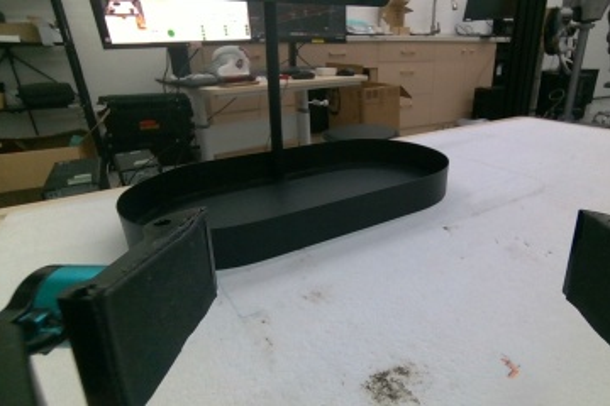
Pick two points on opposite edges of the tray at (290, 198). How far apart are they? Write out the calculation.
Real size ≈ 25.2 cm
Edges: (124, 230), (445, 177)
Size in pixels = √((445 − 124)² + (230 − 177)²) = 325 px
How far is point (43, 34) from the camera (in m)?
2.239
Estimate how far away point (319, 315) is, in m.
0.200
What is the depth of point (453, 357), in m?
0.173
